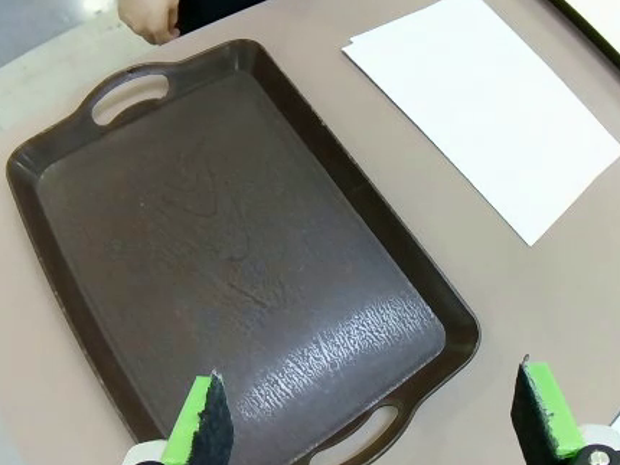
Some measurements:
Q: The brown tray at 229,261: how much farther than the point at 114,390 in m?
A: 0.068
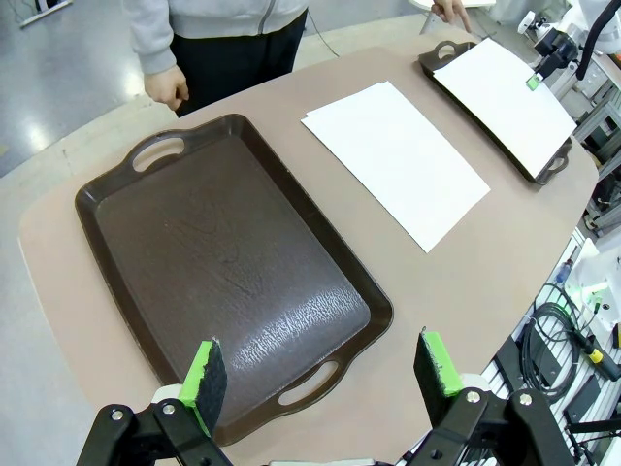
Q: The point at 21,282: how much farther than the white sheet at 393,160 in m?
A: 0.584
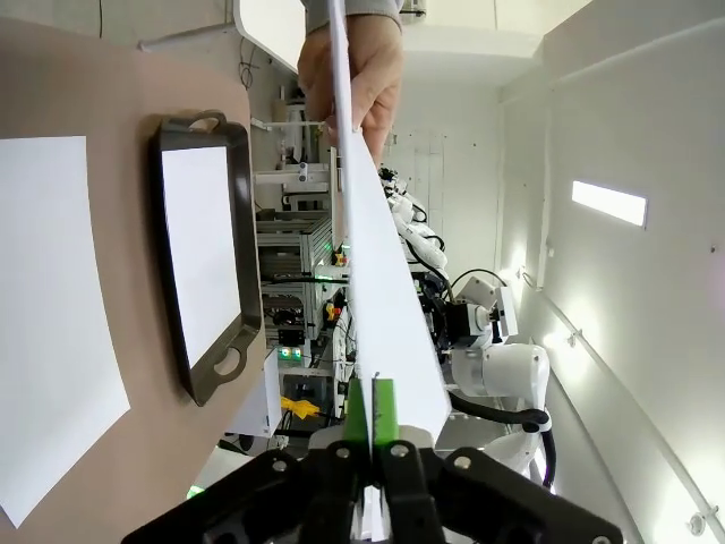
Q: The point at 259,132: how much farther than the point at 617,231 in m?
A: 0.910
